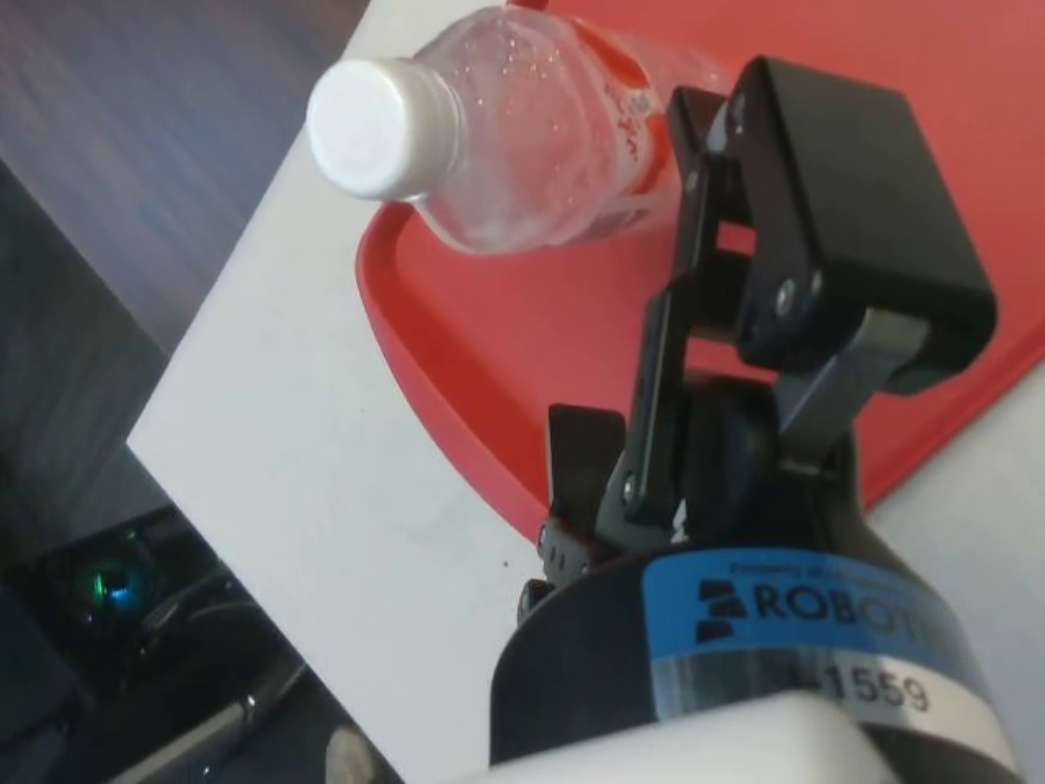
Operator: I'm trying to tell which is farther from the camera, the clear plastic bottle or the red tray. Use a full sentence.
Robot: Of the clear plastic bottle and the red tray, the one with the larger depth is the red tray.
